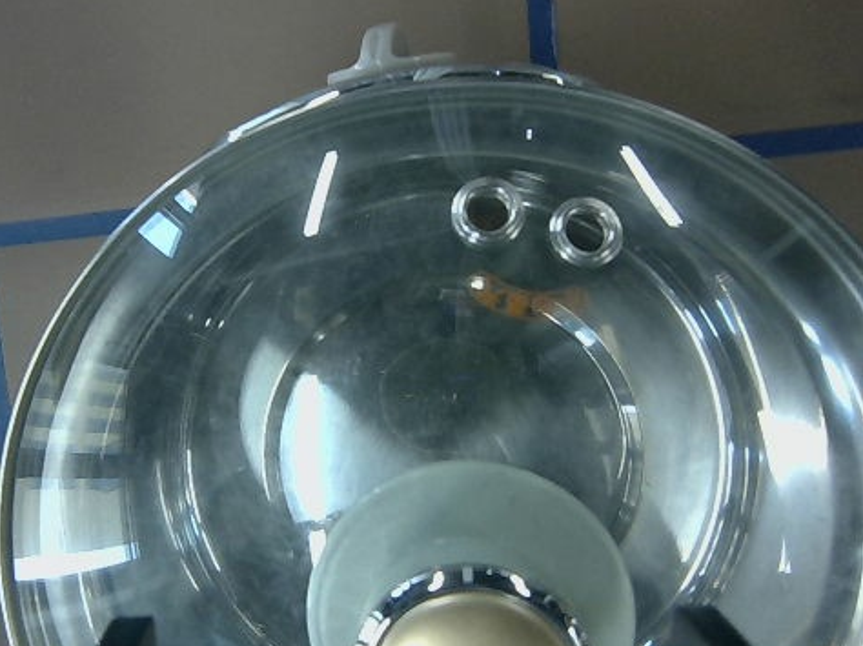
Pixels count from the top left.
Should the TCP slide left or right to align with the pot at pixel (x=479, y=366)? Answer in a sentence.
Answer: That's right.
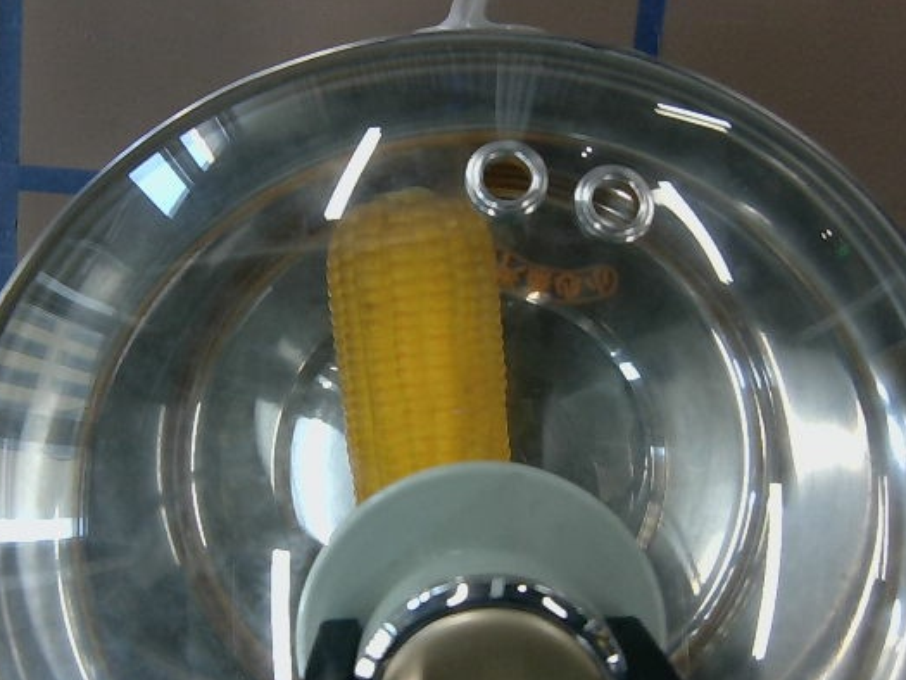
Should the TCP slide left or right to align with the pot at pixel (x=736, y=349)? Answer in a sentence.
Answer: That's right.
